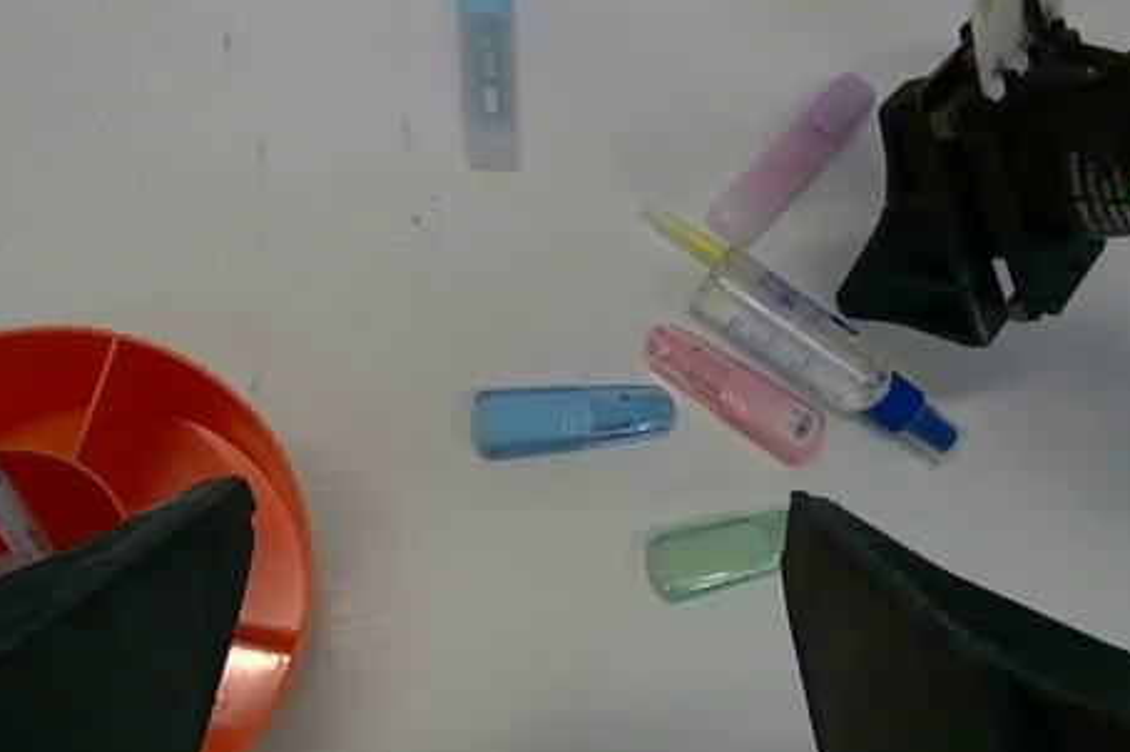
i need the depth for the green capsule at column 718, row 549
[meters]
0.393 meters.
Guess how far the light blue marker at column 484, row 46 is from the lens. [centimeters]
44.2 centimeters.
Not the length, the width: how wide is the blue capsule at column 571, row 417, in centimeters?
2.5 centimeters.
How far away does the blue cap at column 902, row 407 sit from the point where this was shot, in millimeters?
416 millimeters.
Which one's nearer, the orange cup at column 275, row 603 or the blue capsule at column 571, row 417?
The orange cup.
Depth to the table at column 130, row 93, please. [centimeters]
41.3 centimeters.
